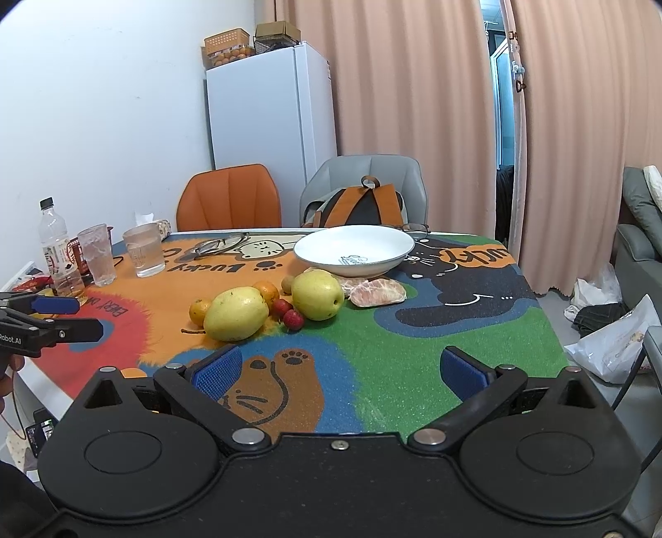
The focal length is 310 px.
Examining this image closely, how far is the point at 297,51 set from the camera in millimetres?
1095

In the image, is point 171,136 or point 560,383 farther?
point 171,136

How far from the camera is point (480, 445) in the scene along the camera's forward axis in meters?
0.050

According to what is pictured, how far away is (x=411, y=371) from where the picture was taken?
28.7 centimetres

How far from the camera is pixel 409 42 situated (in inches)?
51.93

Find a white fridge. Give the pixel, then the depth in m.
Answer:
(269, 124), 1.261 m

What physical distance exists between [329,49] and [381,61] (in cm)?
31.8

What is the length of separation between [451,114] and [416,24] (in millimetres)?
582

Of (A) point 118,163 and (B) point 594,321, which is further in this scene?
(B) point 594,321

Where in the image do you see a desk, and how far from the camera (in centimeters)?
(435,331), 34.4 centimeters

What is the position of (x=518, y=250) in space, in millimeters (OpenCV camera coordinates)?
(1072, -133, 1619)

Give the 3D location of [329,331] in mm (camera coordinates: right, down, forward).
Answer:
(-11, 69, 363)

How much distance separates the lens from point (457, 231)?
167.0cm

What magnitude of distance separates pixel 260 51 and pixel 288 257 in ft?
4.109

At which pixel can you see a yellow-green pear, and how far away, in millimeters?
[317, 295], 355 millimeters

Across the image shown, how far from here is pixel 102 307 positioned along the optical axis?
0.447 metres

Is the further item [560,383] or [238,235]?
[238,235]

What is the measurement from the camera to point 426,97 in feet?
4.754

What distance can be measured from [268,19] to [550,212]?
2.108m

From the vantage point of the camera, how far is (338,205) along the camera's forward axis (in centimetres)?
100.8

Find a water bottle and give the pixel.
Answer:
(56, 244)

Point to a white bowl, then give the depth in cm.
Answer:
[354, 250], 57.8 cm
